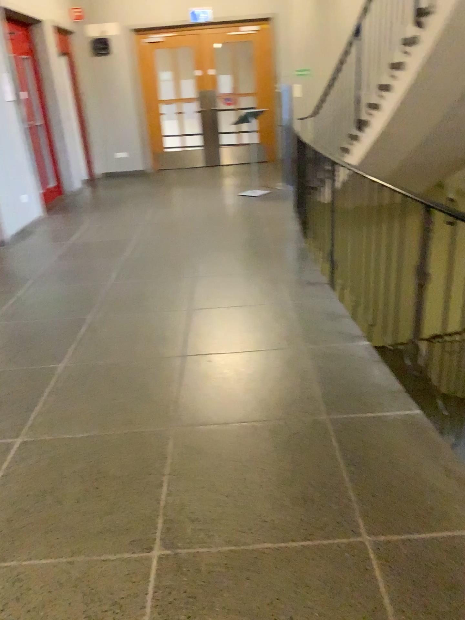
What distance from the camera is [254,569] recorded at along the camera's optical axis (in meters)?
1.60

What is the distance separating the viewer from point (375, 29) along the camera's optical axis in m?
4.16

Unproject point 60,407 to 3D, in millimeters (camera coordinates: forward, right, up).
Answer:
(2527, -840, -510)

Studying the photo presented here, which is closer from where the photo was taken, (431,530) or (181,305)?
(431,530)

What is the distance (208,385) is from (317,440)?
69cm

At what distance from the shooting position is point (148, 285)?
3.99 meters

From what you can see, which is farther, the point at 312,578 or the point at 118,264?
the point at 118,264

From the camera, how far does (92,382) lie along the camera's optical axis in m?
2.72

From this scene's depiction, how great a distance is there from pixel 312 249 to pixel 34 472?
289 cm

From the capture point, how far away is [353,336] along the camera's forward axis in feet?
9.72

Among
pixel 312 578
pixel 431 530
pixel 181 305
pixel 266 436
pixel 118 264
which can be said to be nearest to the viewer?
pixel 312 578

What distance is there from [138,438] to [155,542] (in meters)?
0.59

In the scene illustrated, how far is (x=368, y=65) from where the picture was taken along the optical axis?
14.8ft

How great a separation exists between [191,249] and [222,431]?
274 cm

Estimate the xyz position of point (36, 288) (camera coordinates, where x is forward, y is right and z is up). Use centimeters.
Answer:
(414, -157, 12)

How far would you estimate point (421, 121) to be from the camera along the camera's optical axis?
4.46 m

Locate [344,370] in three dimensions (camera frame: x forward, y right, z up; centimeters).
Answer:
(262, 57, -34)

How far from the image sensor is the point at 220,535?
1729 millimetres

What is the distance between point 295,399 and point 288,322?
863 mm

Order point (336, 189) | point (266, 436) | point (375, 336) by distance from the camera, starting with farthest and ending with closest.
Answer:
point (336, 189) → point (375, 336) → point (266, 436)

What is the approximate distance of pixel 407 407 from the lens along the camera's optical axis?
2.30m

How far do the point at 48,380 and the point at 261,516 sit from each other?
151 cm

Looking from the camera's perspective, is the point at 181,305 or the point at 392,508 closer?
the point at 392,508
